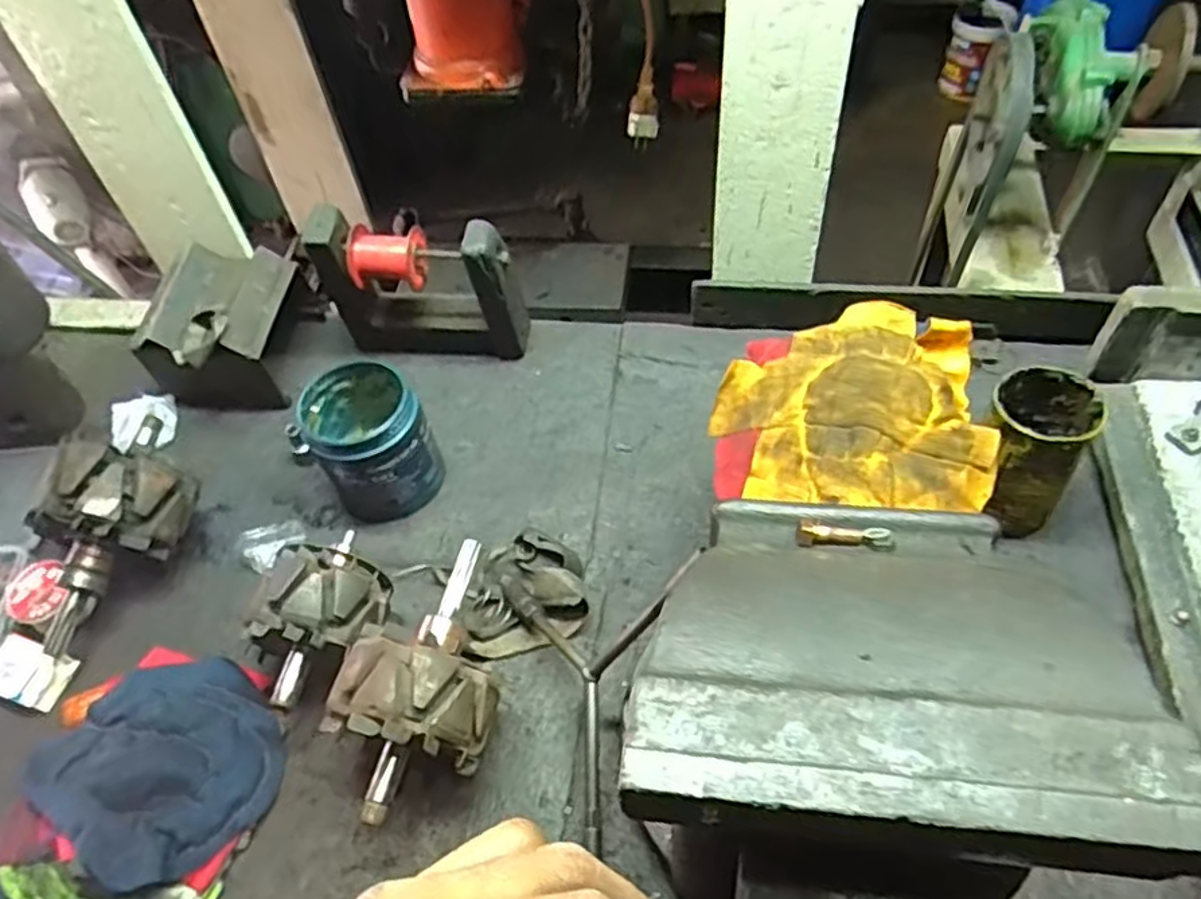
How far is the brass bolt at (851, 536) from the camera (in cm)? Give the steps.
Opposite edges: (796, 533), (893, 537)
Actual size ≈ 5.0 cm
Size in pixels = √((893 - 796)² + (537 - 533)²) = 97 px
Focal length ≈ 810 px
Depth = focal length × actual size / size in pixels = 810 × 5.0 / 97 = 41.8 cm
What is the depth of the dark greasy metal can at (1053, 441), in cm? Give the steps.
Opposite edges: (1038, 366), (1026, 537)
Actual size ≈ 13.0 cm
Size in pixels = √((1038 - 1026)² + (537 - 366)²) = 171 px
Depth = focal length × actual size / size in pixels = 810 × 13.0 / 171 = 61.6 cm
